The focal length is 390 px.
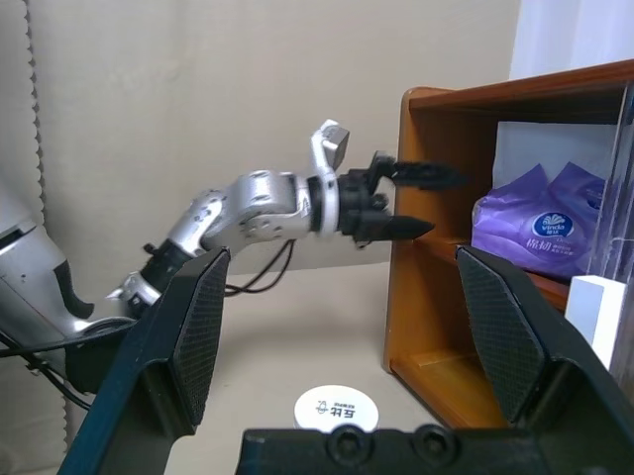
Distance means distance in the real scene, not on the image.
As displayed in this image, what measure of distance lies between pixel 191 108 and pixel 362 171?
69.5 cm

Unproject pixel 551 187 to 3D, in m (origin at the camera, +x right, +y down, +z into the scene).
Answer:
(0.173, -0.034, 0.275)

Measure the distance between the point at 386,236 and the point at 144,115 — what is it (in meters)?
0.76

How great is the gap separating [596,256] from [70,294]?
15.05 inches

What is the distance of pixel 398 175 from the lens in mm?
358

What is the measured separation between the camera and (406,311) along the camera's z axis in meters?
0.43

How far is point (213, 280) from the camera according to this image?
0.309 feet

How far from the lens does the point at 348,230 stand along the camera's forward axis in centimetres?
34.7

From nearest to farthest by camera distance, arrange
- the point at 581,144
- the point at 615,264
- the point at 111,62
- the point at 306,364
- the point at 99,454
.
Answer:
the point at 99,454 < the point at 615,264 < the point at 581,144 < the point at 306,364 < the point at 111,62

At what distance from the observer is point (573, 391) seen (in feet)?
0.22

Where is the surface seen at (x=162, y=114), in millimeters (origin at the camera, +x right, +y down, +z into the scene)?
(-350, -283, 901)

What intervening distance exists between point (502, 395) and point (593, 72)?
0.22 metres

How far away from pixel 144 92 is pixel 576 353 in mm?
984

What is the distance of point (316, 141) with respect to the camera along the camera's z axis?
1.219 feet

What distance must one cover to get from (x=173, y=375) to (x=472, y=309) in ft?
0.24

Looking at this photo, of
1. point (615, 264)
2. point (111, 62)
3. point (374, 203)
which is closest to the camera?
point (615, 264)

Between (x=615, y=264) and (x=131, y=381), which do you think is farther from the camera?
(x=615, y=264)

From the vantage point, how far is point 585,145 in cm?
26.8

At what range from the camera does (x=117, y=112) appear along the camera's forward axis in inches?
34.36

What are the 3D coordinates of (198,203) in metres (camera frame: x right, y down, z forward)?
(-0.102, -0.028, 0.347)

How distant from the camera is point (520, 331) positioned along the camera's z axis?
0.245 ft

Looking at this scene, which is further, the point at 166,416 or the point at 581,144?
the point at 581,144

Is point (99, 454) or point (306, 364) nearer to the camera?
point (99, 454)
